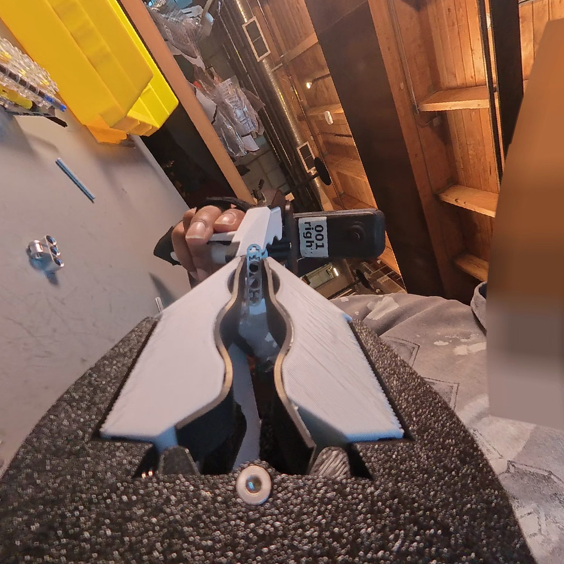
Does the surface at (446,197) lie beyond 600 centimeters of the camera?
No

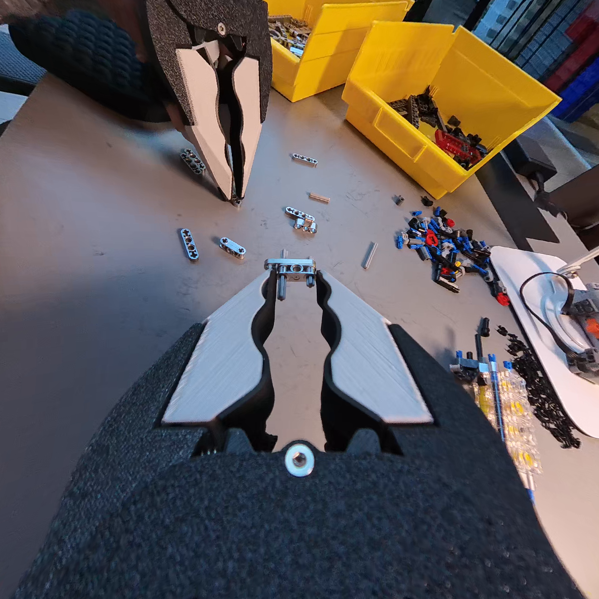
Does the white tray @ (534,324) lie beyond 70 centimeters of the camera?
No

